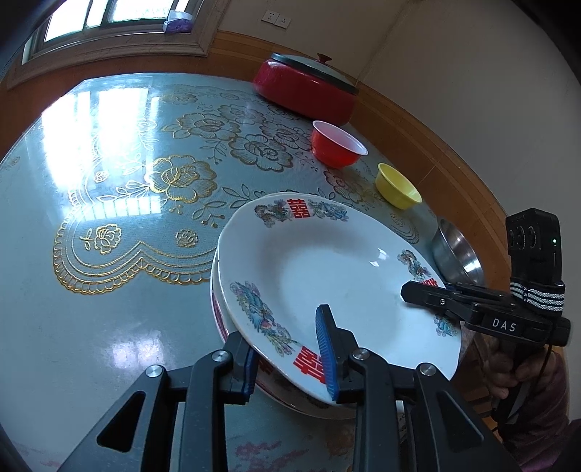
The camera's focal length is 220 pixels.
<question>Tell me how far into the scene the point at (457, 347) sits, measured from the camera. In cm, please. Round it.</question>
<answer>13</answer>
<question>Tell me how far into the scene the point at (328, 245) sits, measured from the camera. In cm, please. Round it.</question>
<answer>21</answer>
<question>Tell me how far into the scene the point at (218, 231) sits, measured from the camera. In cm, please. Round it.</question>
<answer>21</answer>
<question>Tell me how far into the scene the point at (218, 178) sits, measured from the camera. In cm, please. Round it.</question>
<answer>25</answer>
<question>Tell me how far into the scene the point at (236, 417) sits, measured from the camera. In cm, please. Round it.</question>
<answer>12</answer>
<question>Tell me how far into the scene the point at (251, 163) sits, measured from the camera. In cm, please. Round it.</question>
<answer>29</answer>
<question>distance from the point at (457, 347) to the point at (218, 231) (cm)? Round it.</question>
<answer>24</answer>
